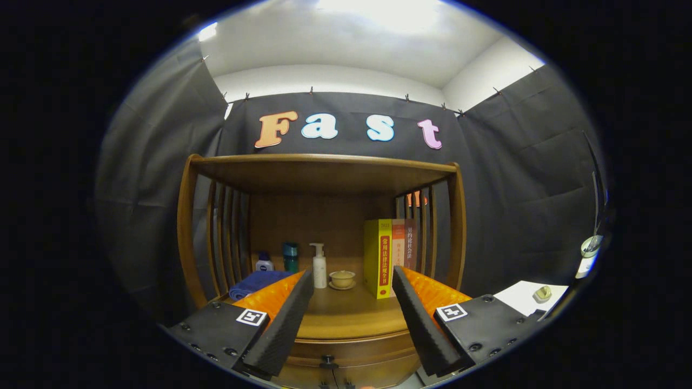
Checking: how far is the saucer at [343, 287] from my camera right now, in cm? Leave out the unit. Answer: 54.0
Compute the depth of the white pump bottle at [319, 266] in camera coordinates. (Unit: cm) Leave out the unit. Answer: 57.6
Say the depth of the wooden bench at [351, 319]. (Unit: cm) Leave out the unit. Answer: 35.3
